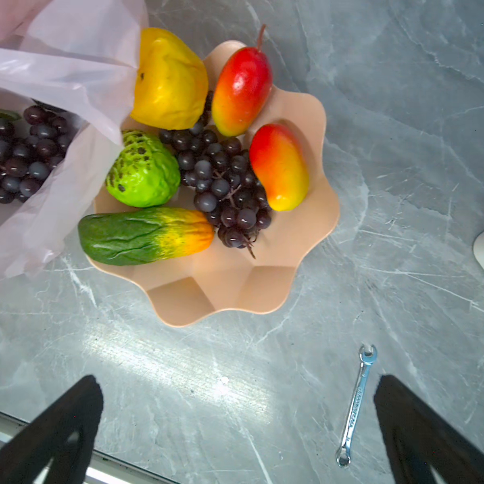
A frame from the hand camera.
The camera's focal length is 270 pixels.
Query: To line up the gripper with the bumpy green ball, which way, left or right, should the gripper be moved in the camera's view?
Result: left
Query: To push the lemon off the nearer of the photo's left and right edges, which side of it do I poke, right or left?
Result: right
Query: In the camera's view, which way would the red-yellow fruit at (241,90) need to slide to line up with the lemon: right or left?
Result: left
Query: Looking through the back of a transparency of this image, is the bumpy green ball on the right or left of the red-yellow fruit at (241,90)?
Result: right
